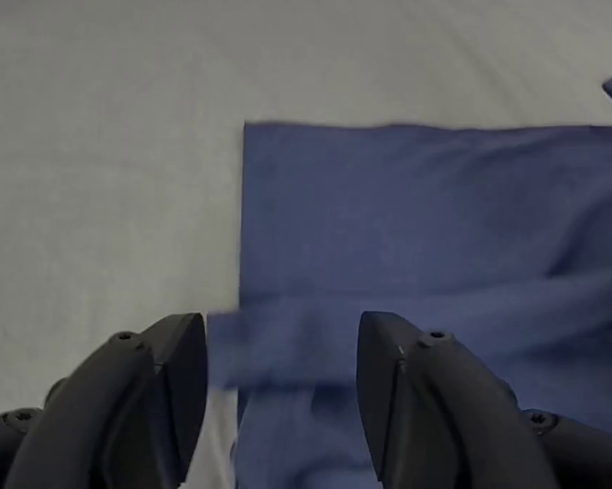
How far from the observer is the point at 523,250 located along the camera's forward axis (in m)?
0.257

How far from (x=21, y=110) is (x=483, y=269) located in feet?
1.353

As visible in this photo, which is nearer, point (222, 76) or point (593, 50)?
point (222, 76)

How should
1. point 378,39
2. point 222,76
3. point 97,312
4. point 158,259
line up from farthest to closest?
1. point 378,39
2. point 222,76
3. point 158,259
4. point 97,312

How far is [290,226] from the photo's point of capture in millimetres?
262

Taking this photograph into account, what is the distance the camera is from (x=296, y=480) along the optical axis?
0.169m

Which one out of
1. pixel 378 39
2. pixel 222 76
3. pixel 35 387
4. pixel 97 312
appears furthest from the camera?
pixel 378 39

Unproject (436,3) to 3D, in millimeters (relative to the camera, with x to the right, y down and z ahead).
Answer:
(220, -376, 553)

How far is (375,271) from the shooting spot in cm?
24.6

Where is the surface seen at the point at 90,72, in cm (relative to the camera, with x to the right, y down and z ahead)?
(-22.6, -17.0, 35.5)

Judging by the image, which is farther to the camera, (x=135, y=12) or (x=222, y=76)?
(x=135, y=12)

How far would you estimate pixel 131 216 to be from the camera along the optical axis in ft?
0.843

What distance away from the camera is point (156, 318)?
217 mm

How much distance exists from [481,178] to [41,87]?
42.1cm

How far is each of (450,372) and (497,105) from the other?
374 millimetres

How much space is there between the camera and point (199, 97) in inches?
13.35

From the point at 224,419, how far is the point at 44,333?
0.111m

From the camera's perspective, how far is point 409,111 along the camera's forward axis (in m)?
0.350

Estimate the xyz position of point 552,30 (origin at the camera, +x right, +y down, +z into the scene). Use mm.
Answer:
(427, -331, 540)

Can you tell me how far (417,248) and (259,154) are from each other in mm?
135

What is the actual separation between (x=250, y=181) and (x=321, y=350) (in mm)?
134

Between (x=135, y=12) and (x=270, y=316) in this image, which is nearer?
(x=270, y=316)

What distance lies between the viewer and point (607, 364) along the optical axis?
0.652ft
